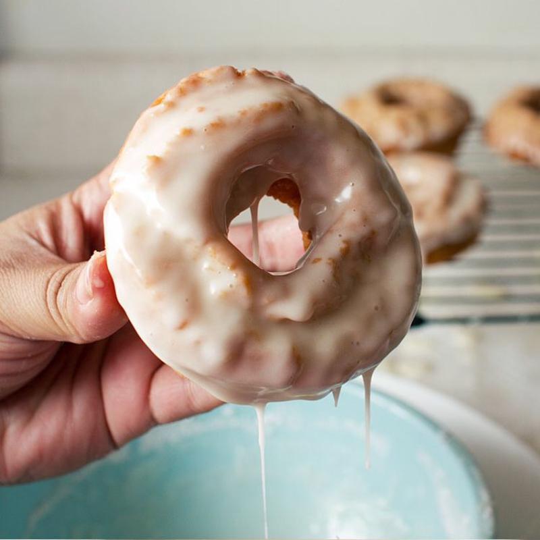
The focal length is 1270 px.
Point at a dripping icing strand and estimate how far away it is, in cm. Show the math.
Pixel: (368, 414)
Edges: (367, 371), (368, 468)
Apparent span = √((368 - 367)² + (468 - 371)²) = 97 px
Physical span ≈ 2.5 cm
Distance from the camera = focal length · physical span / apparent span = 1270 · 2.5 / 97 = 32.7 cm
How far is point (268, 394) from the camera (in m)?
0.304
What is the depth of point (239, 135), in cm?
28.9
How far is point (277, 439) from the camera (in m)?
0.458
